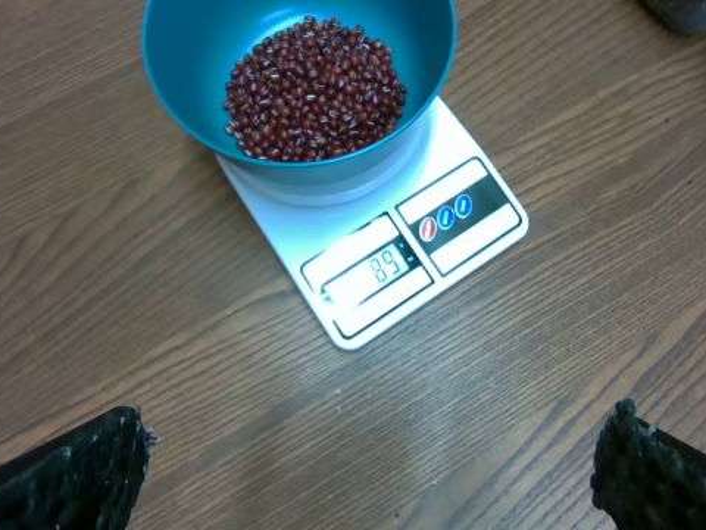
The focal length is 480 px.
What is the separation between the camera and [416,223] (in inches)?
12.29

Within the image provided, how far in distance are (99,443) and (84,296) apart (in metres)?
0.283

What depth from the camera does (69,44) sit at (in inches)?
15.22

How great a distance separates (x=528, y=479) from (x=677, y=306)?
15.4cm

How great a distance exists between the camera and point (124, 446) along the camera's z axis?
9.1 cm

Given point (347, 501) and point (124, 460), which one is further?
point (347, 501)

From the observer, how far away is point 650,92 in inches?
13.84

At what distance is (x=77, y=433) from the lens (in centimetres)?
8.2

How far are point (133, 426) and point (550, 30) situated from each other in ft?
1.326

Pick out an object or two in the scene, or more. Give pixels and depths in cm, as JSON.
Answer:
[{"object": "blue bowl", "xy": [189, 74], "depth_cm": 28.9}, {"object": "white scale", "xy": [474, 164], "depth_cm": 31.9}]

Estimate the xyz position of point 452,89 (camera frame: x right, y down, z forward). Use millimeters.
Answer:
(76, -134, 360)

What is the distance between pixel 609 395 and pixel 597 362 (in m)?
0.021

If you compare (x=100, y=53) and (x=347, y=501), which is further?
(x=100, y=53)

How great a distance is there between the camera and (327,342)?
1.032 feet

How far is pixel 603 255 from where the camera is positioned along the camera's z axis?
0.321 meters

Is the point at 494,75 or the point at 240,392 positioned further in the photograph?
the point at 494,75

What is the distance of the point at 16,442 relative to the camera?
30.8 cm

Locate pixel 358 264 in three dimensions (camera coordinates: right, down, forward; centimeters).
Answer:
(0.4, 0.0, 30.7)
